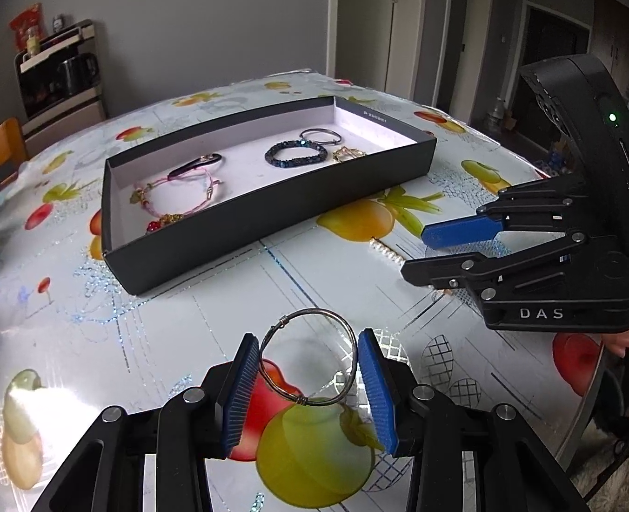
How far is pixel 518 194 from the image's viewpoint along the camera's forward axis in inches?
5.86

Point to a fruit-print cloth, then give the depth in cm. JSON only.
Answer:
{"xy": [198, 334], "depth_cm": 14.5}

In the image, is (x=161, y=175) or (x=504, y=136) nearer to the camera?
(x=161, y=175)

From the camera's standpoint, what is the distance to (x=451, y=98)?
8.984 ft

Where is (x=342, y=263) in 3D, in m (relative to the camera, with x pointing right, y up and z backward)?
(0.018, -0.005, -0.184)

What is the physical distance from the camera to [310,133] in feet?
1.085

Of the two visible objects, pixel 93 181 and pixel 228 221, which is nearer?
pixel 228 221

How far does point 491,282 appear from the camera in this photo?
11.2cm

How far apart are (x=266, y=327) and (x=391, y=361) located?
79mm

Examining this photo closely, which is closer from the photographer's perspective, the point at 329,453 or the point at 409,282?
the point at 329,453

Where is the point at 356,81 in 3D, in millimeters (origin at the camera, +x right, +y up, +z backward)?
(344, 1422, -2007)

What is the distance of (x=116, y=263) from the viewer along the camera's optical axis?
0.137 metres

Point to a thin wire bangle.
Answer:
[310,315]

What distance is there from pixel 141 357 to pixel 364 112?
330 mm

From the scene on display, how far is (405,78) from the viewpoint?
1.979 m

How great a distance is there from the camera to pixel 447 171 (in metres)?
0.286

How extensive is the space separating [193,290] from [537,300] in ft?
0.589

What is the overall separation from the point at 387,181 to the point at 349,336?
0.501 feet

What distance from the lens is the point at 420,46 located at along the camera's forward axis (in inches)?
68.04
